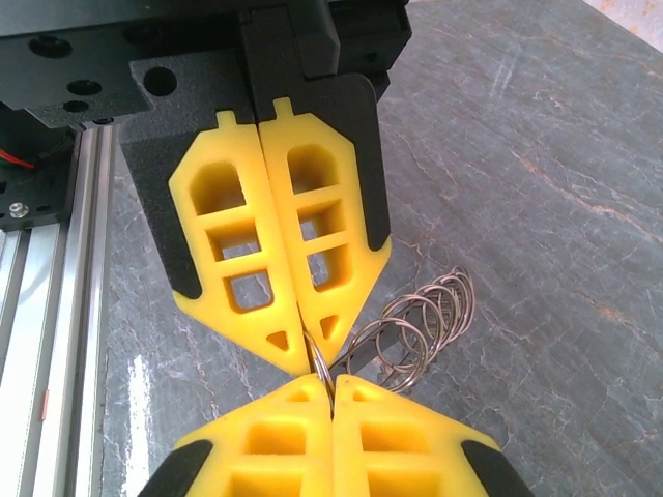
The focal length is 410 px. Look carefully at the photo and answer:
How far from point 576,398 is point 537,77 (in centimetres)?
40.3

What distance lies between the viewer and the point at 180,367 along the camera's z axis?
268mm

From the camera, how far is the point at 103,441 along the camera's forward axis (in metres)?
0.240

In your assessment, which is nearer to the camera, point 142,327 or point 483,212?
point 142,327

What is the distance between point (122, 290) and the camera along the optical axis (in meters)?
0.303

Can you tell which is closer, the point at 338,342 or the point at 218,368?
the point at 338,342

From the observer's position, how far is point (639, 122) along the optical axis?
44.9cm

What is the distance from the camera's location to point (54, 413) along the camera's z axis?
0.250 metres

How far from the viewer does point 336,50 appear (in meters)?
0.088

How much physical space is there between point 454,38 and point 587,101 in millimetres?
196

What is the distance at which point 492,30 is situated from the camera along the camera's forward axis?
22.68 inches

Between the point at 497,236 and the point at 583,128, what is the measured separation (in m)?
0.204

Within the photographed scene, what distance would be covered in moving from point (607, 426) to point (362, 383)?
250mm

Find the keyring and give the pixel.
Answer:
[414,326]

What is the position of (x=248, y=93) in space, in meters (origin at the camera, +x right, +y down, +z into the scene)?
(-0.019, -0.033, 0.087)

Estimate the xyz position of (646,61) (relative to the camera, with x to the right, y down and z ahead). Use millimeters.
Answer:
(414, -244, 534)

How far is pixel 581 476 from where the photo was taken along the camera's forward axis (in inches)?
9.26

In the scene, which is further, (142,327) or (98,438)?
(142,327)
